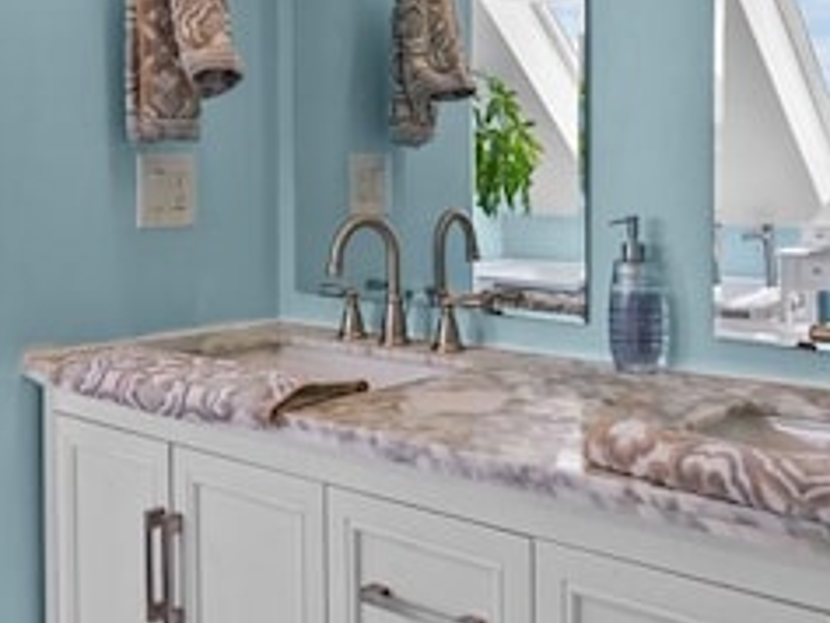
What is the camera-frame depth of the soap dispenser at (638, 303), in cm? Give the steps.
Edges: (633, 214), (640, 372)
Real span across the view ≈ 24.2 cm
Apparent span = √((640 − 633)² + (372 − 214)²) = 158 px
Focal length ≈ 1070 px
Depth = focal length × real span ÷ apparent span = 1070 × 24.2 ÷ 158 = 163.9 cm
